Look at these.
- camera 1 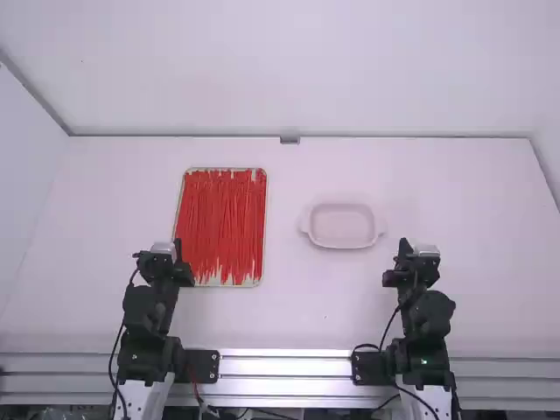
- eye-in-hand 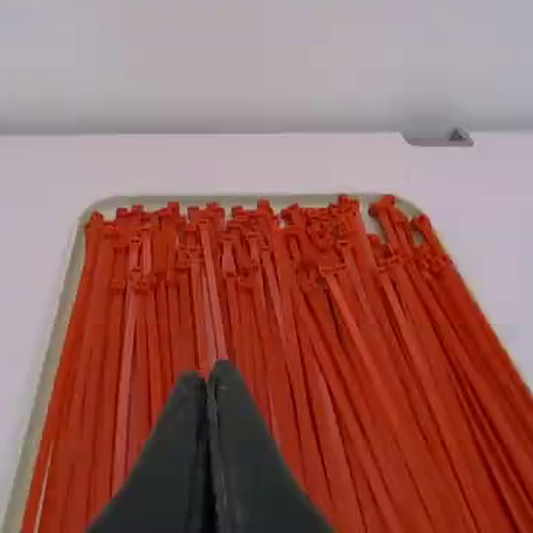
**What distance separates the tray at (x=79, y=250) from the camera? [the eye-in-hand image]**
approximately 40.1 centimeters

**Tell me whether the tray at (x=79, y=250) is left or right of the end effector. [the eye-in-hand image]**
left

